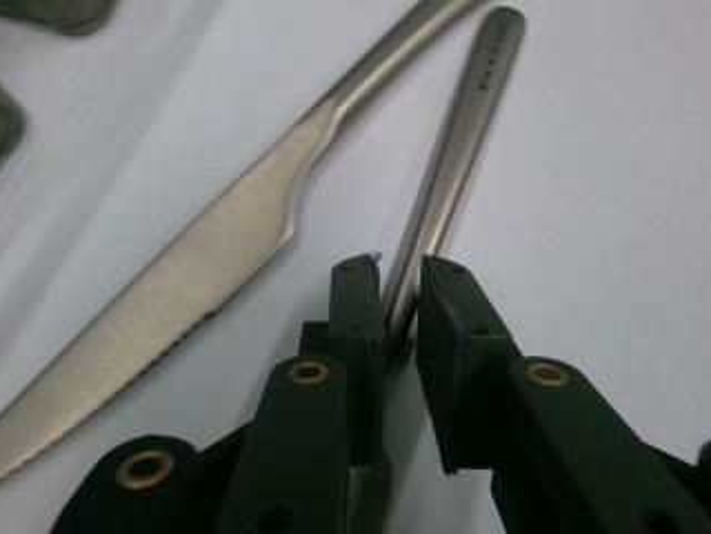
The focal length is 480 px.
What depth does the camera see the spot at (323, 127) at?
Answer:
13 cm
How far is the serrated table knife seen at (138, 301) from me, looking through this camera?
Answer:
11 cm
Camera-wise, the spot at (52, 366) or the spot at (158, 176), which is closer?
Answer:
the spot at (52, 366)
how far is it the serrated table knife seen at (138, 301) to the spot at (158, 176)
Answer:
4 cm
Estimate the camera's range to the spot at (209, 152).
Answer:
13 cm
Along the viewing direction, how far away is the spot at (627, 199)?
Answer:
13 cm
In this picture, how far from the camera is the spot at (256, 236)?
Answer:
12 cm
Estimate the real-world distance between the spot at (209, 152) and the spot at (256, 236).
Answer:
3 cm
